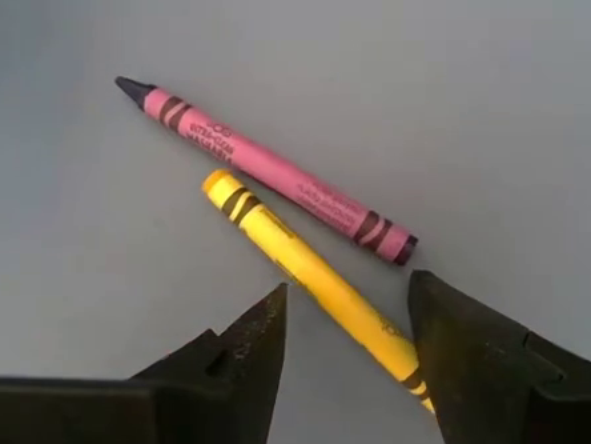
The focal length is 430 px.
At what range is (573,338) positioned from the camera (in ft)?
0.320

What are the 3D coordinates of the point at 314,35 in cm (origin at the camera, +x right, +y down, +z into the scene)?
(0.5, -4.9, 11.3)

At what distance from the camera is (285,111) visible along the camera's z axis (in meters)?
0.112

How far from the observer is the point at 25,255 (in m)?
0.117

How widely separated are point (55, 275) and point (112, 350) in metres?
0.026

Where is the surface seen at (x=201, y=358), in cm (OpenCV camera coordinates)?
(-1.4, 2.0, 6.4)

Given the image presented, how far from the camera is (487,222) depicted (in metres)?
0.103

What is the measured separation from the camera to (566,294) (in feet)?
0.324

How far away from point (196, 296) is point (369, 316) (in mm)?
44

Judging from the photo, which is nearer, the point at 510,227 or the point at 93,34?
the point at 510,227

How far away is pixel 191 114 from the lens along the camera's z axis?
0.110 m

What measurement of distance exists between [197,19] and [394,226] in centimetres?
7.8

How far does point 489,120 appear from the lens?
10.5cm

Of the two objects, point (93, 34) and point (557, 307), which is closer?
point (557, 307)

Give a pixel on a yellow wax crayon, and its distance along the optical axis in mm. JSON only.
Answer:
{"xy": [310, 276], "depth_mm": 102}

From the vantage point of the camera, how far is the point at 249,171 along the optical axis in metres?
0.108

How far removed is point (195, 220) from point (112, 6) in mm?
67
